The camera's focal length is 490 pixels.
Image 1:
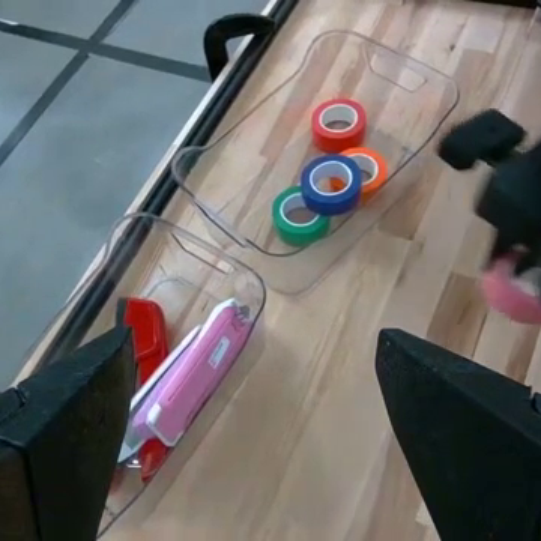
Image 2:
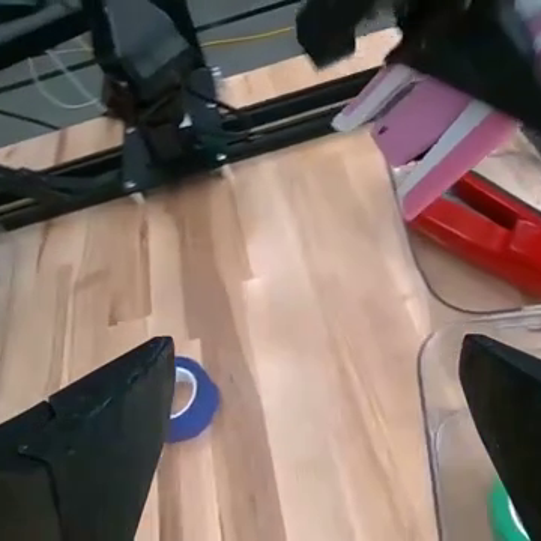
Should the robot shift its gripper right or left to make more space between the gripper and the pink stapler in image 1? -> right
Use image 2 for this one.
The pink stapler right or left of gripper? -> right
